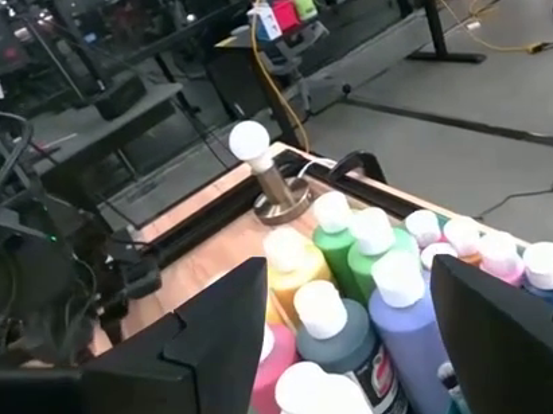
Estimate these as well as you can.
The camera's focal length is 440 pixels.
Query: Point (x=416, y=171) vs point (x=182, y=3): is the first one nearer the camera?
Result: yes
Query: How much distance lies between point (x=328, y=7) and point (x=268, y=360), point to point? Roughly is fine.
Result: about 2.4 meters
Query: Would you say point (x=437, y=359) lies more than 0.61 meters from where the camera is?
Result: no
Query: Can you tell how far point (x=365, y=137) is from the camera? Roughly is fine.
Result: about 2.6 meters
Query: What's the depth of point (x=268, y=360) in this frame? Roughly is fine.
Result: about 0.3 meters
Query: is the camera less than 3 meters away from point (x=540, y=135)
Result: yes
